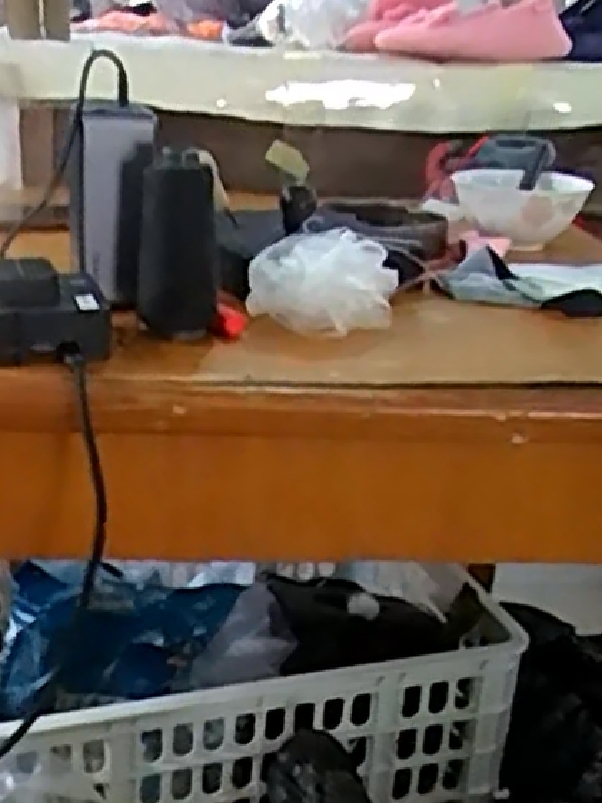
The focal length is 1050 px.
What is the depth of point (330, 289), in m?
0.654
